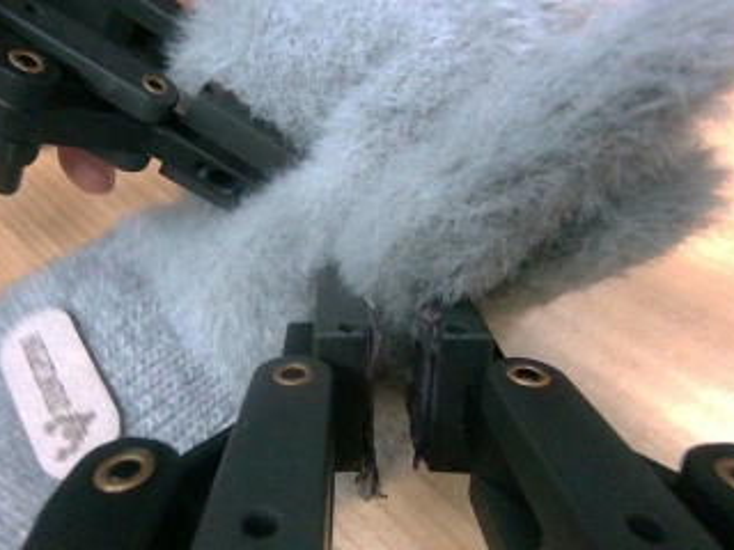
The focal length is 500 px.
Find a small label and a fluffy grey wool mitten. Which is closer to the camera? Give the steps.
Small label: at (60, 395), depth ≈ 17.4 cm
Fluffy grey wool mitten: at (505, 173), depth ≈ 8.0 cm
Comparison: 8.0 < 17.4
Closer to the camera: fluffy grey wool mitten
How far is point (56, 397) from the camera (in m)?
0.174
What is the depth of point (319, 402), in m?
0.063
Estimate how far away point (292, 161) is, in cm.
9.4
